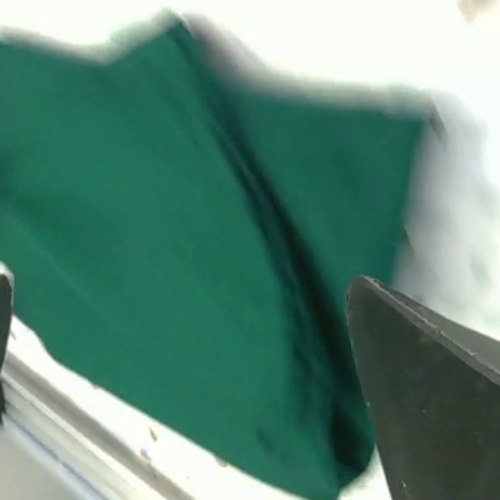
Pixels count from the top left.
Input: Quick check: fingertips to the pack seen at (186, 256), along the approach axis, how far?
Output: 3.2 inches
